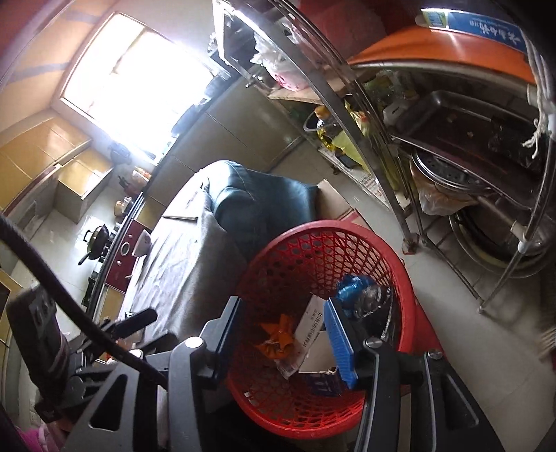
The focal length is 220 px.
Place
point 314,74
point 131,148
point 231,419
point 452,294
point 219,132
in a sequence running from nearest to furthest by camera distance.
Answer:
point 231,419
point 314,74
point 452,294
point 219,132
point 131,148

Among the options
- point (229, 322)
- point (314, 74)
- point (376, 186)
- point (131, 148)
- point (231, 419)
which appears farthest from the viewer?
point (131, 148)

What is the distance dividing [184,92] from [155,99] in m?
0.306

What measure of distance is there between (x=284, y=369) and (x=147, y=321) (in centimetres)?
18.5

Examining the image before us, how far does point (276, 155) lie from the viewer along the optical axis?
1.632 meters

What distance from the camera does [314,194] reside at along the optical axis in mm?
469

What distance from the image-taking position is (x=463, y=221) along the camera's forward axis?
1.265ft

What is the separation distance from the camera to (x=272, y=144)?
1578mm

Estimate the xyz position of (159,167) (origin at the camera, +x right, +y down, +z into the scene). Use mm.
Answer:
(-961, -491, 1512)

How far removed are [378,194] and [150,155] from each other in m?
2.279

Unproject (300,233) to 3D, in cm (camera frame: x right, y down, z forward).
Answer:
(2.8, 1.0, 26.9)

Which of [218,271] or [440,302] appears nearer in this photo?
[218,271]

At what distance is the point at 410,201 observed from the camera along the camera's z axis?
488 millimetres

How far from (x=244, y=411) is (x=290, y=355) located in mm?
100

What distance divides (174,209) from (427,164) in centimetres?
74.5

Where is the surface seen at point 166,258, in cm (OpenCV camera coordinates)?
(-26.9, 7.4, 46.2)

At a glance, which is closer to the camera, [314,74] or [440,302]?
[314,74]

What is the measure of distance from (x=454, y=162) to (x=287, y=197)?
0.350 meters

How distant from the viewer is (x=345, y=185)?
1064 millimetres

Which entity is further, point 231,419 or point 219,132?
point 219,132

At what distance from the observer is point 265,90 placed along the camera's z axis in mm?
849

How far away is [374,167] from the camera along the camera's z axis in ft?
1.464

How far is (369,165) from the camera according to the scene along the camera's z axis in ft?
1.459
